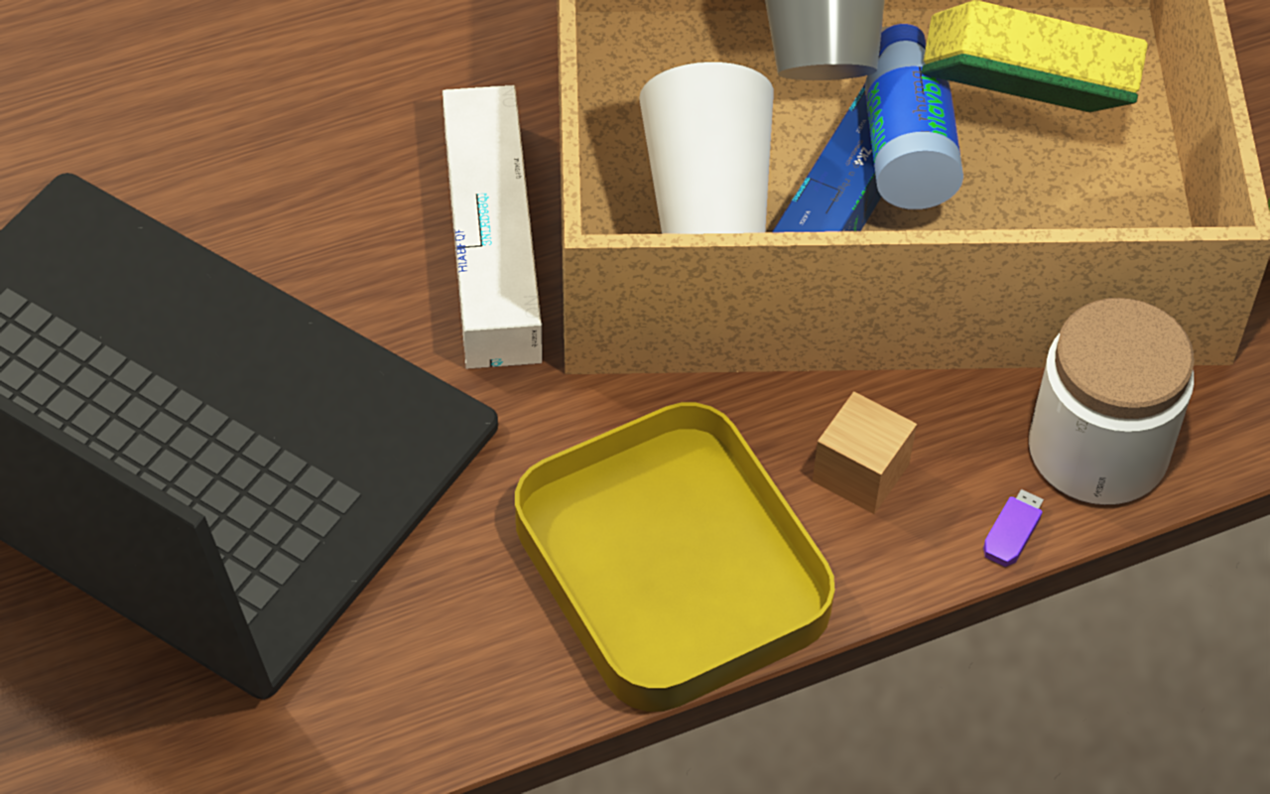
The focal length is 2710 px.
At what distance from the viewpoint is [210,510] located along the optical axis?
153.5cm

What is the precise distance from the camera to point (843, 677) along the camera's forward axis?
2.259 metres

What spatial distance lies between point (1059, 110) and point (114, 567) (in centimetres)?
68.2

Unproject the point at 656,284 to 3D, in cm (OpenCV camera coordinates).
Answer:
(1.2, -6.4, 154.2)

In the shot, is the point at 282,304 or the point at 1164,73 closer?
the point at 282,304

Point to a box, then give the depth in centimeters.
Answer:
(491,228), 162.3 centimeters

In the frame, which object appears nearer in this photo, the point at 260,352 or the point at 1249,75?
the point at 260,352

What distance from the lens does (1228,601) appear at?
230.9cm

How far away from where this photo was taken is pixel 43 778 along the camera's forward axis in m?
1.449

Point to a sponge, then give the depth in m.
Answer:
(1034, 57), 1.563 m

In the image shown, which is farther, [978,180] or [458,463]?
[978,180]

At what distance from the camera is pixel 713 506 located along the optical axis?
1.554 metres

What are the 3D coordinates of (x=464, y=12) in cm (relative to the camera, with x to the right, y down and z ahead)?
(-11.2, -25.2, 177.8)

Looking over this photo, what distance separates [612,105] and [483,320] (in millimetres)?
216

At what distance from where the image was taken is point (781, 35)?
1615mm

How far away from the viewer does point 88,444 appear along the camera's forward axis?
1560 millimetres

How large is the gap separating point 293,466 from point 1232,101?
0.587 meters

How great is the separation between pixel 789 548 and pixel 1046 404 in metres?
0.166

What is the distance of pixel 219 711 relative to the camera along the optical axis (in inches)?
58.05
